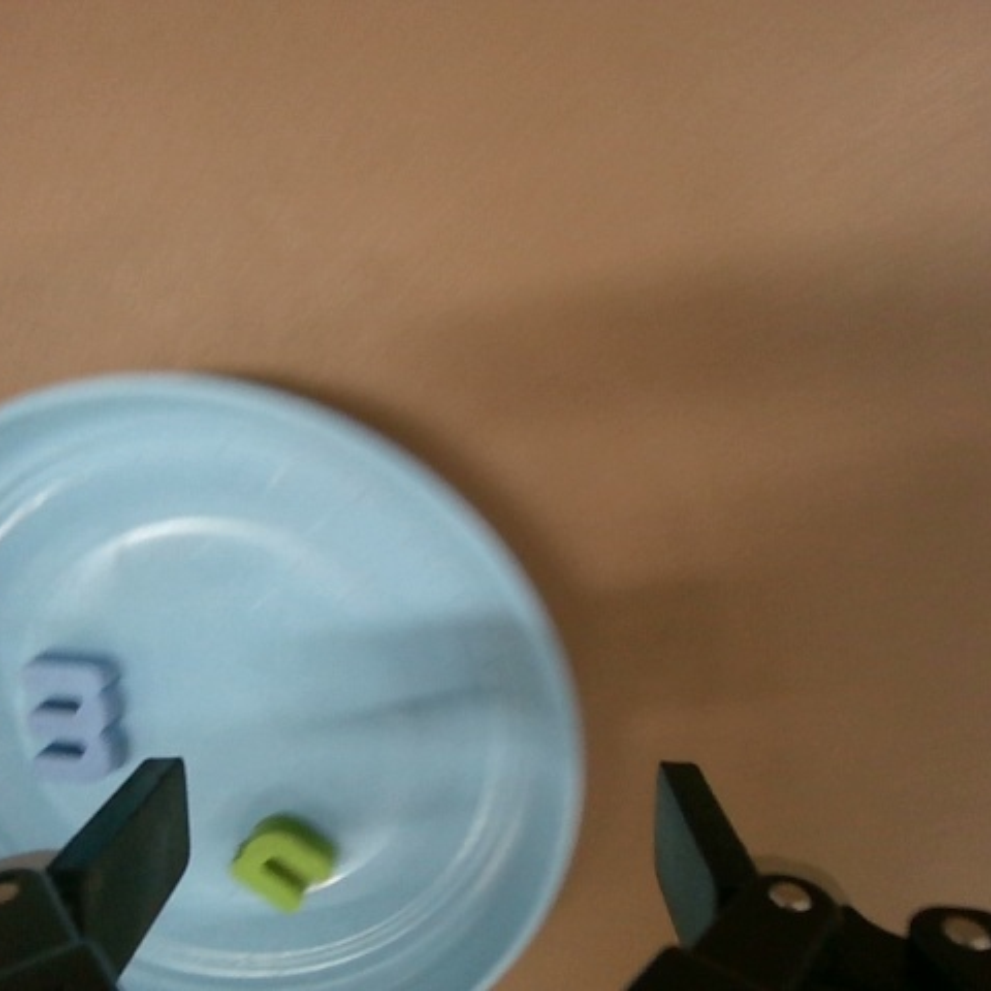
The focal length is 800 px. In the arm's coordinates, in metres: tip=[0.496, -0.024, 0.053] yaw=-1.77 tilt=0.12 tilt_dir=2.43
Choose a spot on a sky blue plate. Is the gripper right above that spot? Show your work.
Sky blue plate: pixel (325, 634)
Where the gripper would land: (444, 695)
Error right in the picture ~ -0.032 m
Error up in the picture ~ 0.017 m
Picture right, in the arm's axes = (cos(yaw), sin(yaw)) = (cos(-1.77), sin(-1.77)) = (-0.198, -0.980)
Picture up, in the arm's axes = (-sin(yaw), cos(yaw)) = (0.980, -0.198)
Move = error right * picture right + error up * picture up = -0.032 * (-0.198, -0.980) + 0.017 * (0.980, -0.198) = (0.023, 0.028) m
Target = tip + move = (0.496, -0.024) + (0.023, 0.028) = (0.519, 0.004) m
Length of the move = sqrt(0.023**2 + 0.028**2) = 0.036 m
Lined up (within 0.02 m)? 0.036 >= 0.02, so no
